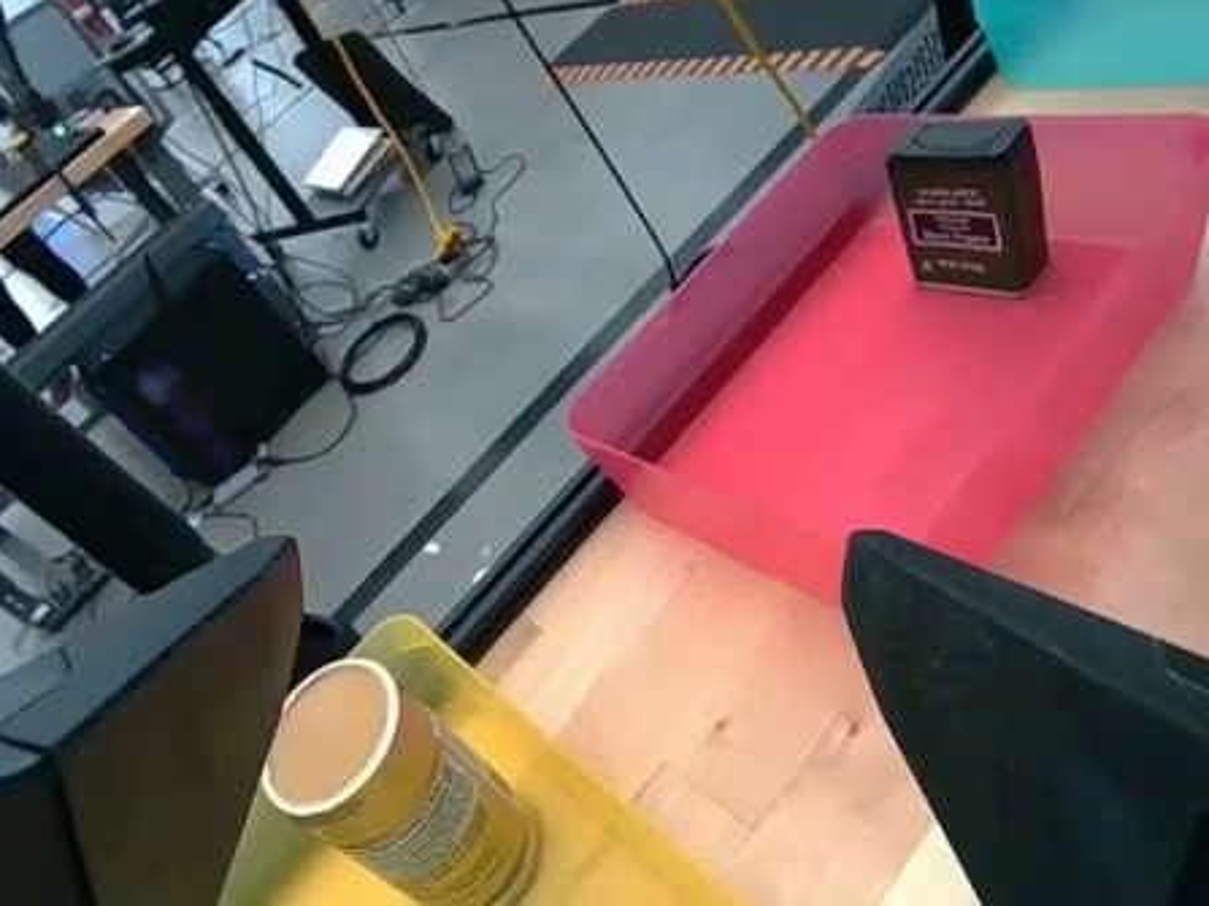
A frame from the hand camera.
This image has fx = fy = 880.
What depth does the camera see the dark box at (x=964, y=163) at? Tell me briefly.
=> The depth of the dark box at (x=964, y=163) is 15.7 in.
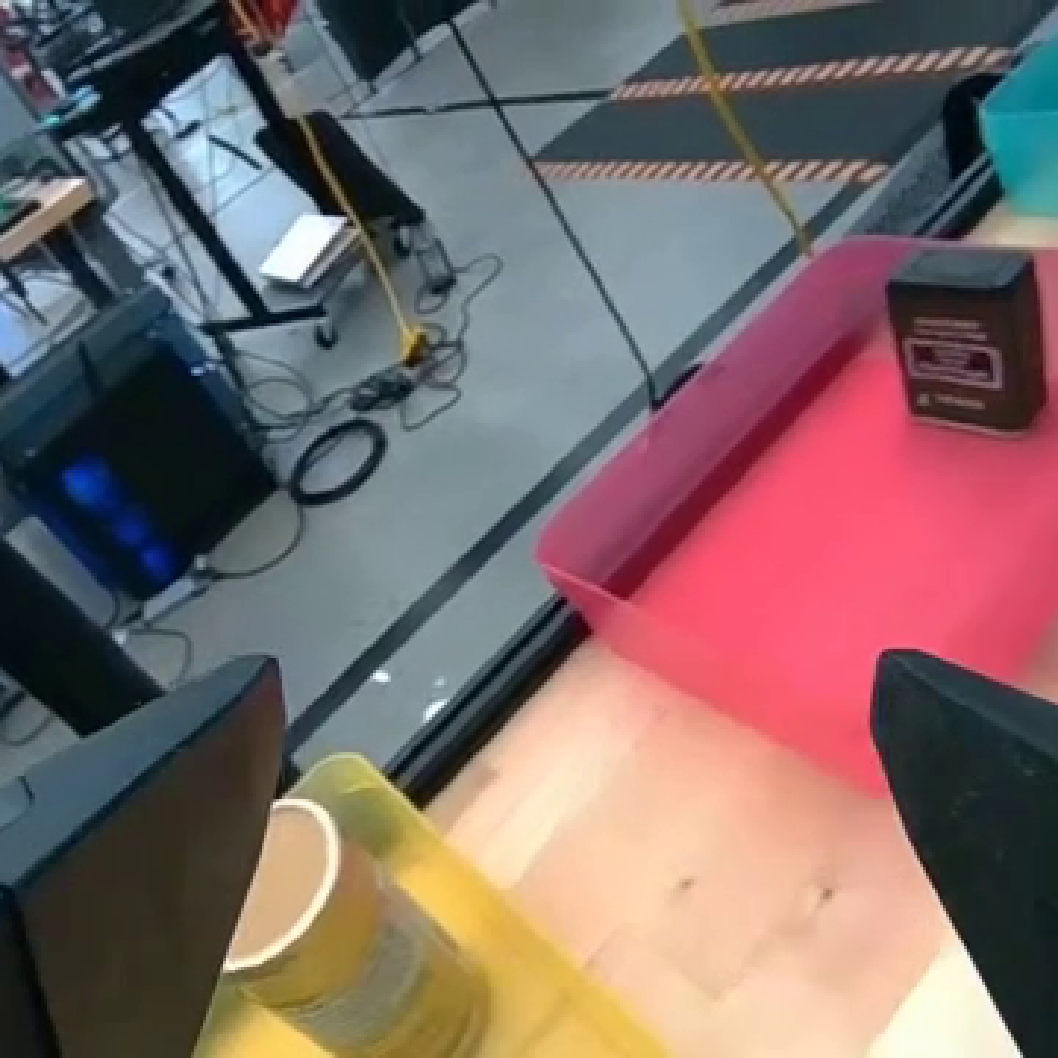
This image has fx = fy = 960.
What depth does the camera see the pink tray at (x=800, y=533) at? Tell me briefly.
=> The depth of the pink tray at (x=800, y=533) is 18.0 in.
